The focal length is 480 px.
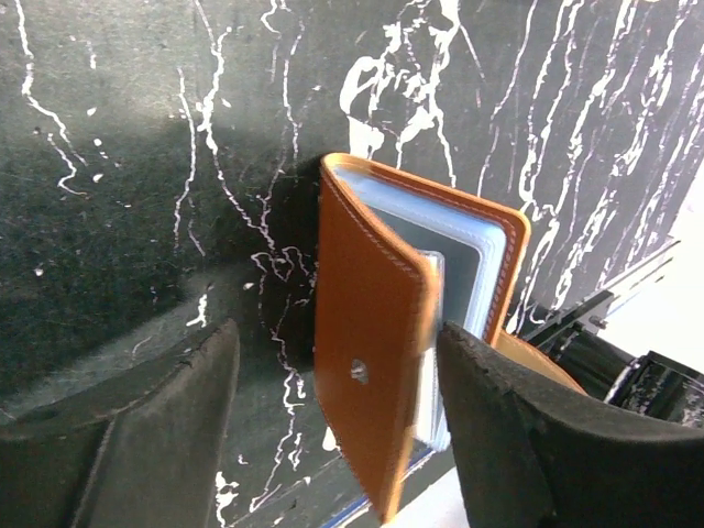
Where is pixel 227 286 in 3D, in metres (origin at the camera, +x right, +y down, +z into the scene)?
(-0.044, 0.008, 0.167)

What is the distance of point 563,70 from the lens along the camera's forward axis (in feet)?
0.837

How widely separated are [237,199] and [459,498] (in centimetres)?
44.5

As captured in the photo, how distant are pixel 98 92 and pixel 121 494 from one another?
9.2 cm

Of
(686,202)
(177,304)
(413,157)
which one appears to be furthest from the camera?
(686,202)

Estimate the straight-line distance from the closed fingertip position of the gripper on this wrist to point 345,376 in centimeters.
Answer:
3.6

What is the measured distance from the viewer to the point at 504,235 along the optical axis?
0.575 ft

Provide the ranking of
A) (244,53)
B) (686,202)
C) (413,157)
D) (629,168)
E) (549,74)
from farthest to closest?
(686,202), (629,168), (549,74), (413,157), (244,53)

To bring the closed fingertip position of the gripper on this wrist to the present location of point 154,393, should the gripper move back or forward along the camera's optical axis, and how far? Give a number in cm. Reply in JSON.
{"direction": "back", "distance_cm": 6.5}

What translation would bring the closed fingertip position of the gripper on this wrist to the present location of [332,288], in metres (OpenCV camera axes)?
(-0.002, -0.010, 0.027)

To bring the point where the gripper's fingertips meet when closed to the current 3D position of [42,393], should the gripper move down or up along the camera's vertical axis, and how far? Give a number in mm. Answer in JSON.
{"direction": "down", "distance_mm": 19}

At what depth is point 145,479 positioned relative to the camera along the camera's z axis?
0.079 m

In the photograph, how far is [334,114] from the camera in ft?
0.544

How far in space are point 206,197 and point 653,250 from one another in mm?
593

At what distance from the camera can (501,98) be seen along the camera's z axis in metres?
0.227

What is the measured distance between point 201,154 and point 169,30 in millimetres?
34

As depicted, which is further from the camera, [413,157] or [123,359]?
[413,157]

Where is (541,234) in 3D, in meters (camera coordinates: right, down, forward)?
(0.131, -0.020, 0.330)

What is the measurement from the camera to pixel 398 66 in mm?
175

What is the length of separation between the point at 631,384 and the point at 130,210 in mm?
416

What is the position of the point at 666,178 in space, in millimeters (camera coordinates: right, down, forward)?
(310, -84, 472)

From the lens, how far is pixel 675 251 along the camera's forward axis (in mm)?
623

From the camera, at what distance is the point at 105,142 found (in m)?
0.120

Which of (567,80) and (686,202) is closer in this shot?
(567,80)

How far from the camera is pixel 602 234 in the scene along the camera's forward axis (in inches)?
16.46

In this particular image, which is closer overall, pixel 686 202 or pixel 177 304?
pixel 177 304

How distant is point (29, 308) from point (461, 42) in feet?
0.587
